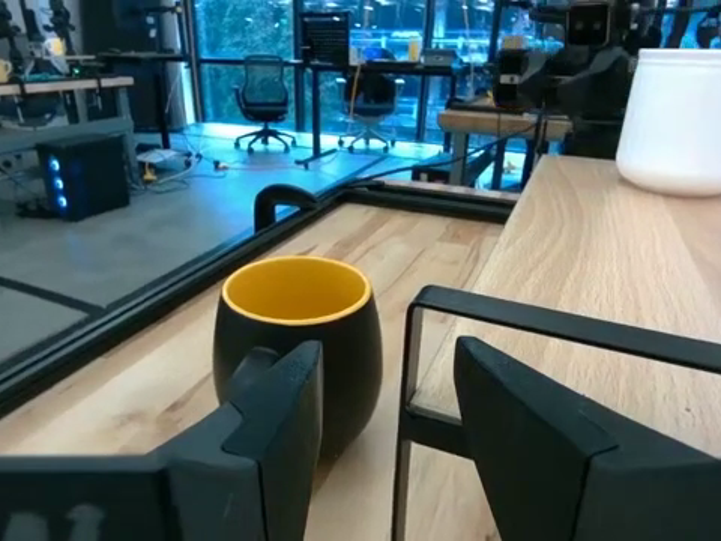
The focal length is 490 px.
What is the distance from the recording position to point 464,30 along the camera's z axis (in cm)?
438.1

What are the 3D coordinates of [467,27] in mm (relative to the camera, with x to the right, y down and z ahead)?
(949, -2158, 4370)

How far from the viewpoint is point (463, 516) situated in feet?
0.896

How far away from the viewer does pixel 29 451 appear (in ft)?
0.986

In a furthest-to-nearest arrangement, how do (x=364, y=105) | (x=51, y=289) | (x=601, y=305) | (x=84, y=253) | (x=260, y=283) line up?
(x=364, y=105) → (x=84, y=253) → (x=51, y=289) → (x=260, y=283) → (x=601, y=305)

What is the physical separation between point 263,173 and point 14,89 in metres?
2.023

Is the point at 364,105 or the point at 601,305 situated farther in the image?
the point at 364,105

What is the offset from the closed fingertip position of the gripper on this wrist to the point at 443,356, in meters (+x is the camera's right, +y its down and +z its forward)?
(0.020, 0.006, 0.042)

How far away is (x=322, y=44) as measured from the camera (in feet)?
13.118

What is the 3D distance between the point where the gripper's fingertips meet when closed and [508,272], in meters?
0.133

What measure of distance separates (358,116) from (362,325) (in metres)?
4.648

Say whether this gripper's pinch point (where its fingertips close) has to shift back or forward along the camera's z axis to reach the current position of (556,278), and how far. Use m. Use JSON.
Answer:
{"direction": "forward", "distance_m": 0.115}

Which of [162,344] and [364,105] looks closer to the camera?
[162,344]

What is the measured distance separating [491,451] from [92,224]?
11.742 ft

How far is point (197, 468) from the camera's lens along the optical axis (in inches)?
1.55

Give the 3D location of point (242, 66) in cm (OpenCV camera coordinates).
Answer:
(-124.6, -214.0, 507.3)

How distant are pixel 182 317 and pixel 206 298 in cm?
4.4

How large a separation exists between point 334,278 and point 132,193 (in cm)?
394.6

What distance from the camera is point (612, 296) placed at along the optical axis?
0.213 meters

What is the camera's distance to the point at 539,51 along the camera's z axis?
54.2 cm

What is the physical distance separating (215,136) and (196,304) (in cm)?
546.0

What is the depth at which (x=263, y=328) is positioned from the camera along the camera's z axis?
24.8cm

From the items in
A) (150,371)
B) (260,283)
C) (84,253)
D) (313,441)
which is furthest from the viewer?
(84,253)

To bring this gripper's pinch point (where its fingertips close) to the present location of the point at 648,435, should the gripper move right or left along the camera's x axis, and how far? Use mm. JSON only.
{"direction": "right", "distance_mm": 31}

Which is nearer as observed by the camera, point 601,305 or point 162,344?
point 601,305

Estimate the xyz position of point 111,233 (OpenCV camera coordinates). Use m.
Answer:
(-1.588, -0.235, 3.031)

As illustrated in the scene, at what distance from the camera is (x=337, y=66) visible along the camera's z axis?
4.038m
